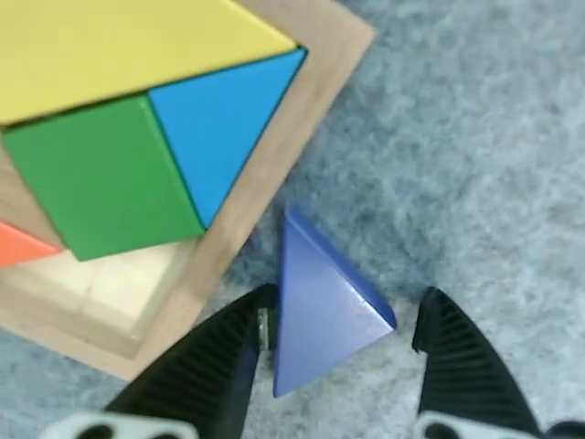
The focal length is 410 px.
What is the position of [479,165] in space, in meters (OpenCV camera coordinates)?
(0.044, -0.014, 0.104)

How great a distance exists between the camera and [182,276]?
111mm

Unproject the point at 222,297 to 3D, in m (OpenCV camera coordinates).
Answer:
(-0.024, 0.023, 0.124)

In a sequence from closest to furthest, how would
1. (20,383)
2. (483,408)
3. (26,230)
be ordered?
(483,408)
(26,230)
(20,383)

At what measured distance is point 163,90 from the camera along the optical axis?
88 mm

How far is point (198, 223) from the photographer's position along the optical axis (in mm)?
102

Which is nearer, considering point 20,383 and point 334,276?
point 334,276

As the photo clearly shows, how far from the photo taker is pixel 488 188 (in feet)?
0.349

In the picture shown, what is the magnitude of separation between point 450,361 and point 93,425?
0.234ft

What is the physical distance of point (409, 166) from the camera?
10.4 centimetres

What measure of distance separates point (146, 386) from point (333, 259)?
51 millimetres

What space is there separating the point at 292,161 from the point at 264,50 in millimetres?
24

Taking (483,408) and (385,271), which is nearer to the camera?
(483,408)

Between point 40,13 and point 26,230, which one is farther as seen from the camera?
point 26,230

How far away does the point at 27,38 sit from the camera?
8.3 cm

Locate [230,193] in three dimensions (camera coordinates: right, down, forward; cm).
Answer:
(-1.7, -0.6, 9.9)

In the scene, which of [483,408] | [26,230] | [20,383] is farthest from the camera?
[20,383]

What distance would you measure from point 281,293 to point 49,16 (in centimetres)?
8.0

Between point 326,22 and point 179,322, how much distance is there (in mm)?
87

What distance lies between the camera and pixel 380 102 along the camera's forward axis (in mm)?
97

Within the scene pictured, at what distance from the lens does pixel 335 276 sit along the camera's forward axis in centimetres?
10.5

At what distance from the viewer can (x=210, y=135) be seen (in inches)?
3.63

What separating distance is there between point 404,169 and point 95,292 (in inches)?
3.74
